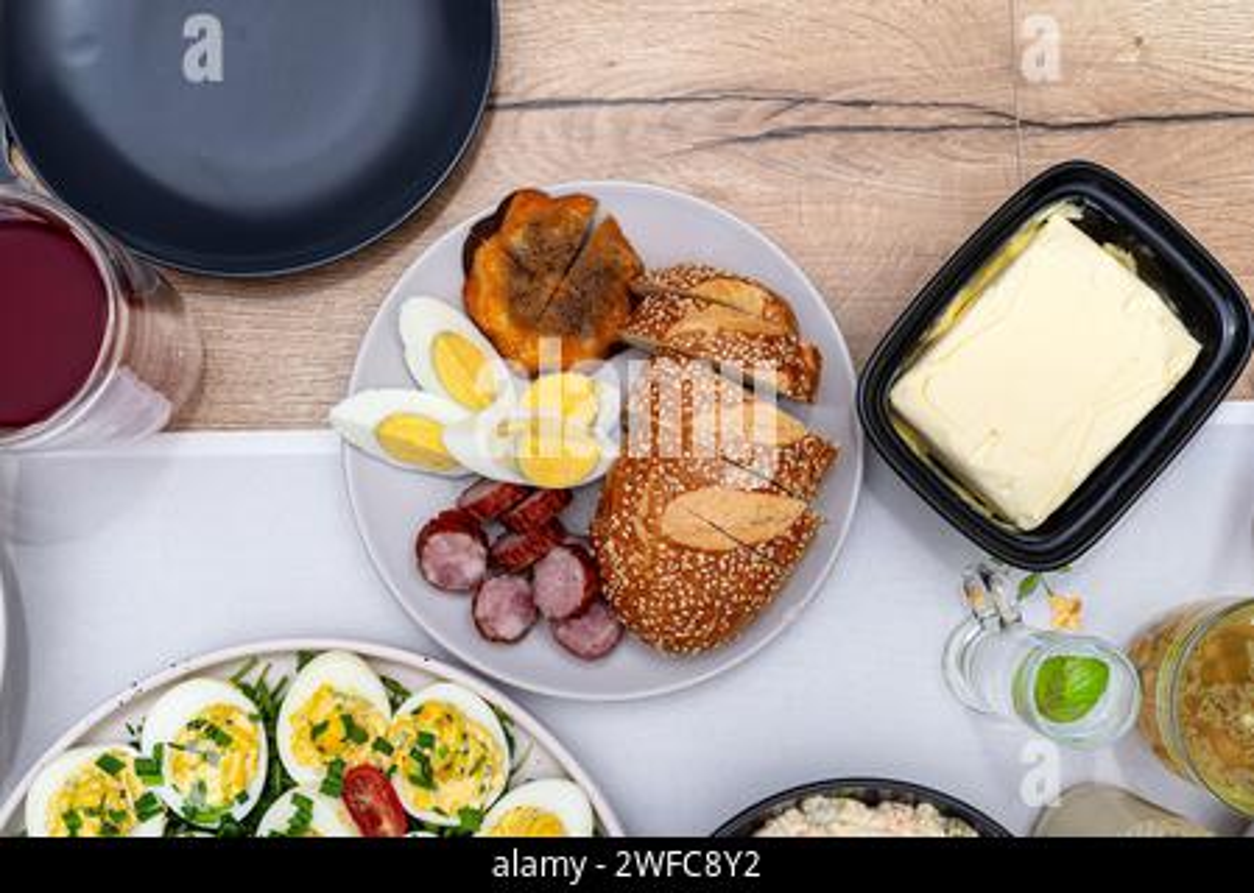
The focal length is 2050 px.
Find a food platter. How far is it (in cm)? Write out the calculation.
Position in the image: (428, 495)
Edges: (434, 634), (791, 260)
Apparent size = √((791 − 434)² + (634 − 260)²) = 517 px
Actual size ≈ 26.5 cm
Distance from the camera = focal length × actual size ÷ apparent size = 2050 × 26.5 ÷ 517 = 105.1 cm
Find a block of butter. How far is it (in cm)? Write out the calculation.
Position in the image: (1045, 375)
Edges: (953, 473), (1138, 277)
Apparent size = √((1138 − 953)² + (473 − 277)²) = 270 px
Actual size ≈ 12.9 cm
Distance from the camera = focal length × actual size ÷ apparent size = 2050 × 12.9 ÷ 270 = 97.9 cm
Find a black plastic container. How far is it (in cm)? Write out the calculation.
Position in the image: (1152, 436)
Edges: (950, 523), (1182, 227)
Apparent size = √((1182 − 950)² + (523 − 227)²) = 376 px
Actual size ≈ 18.3 cm
Distance from the camera = focal length × actual size ÷ apparent size = 2050 × 18.3 ÷ 376 = 99.8 cm
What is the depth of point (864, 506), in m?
1.073
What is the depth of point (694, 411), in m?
1.023
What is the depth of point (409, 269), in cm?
105.1
